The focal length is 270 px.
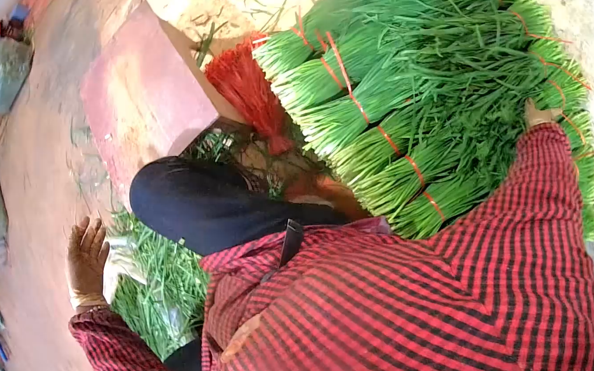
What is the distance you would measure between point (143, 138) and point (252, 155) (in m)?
0.349

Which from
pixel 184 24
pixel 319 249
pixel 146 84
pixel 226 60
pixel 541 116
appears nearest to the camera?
pixel 319 249

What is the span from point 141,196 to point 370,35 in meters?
0.519

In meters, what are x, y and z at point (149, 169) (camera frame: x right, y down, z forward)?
(-0.245, -0.027, 0.401)

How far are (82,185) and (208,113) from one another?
1066mm

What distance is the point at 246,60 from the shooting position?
28.23 inches

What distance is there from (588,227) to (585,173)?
0.168 m

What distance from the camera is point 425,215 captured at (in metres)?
0.496

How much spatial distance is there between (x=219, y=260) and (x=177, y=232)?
0.079 m

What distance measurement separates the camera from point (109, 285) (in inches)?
31.85

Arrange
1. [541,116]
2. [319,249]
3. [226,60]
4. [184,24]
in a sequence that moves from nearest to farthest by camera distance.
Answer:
[319,249], [541,116], [226,60], [184,24]

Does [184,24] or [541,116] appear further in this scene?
[184,24]

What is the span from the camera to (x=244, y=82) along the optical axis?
72.8 centimetres

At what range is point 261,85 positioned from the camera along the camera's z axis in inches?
28.94

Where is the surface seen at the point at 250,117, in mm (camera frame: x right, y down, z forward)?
(-134, -190, 743)

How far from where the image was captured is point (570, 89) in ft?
1.143

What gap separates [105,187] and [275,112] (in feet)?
2.628

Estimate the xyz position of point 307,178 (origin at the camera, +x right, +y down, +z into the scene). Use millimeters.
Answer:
(31, -22, 801)

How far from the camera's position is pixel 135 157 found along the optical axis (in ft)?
1.792

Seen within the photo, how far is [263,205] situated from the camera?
433mm

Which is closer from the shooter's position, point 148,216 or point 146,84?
point 148,216

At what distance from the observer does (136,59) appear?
20.71 inches
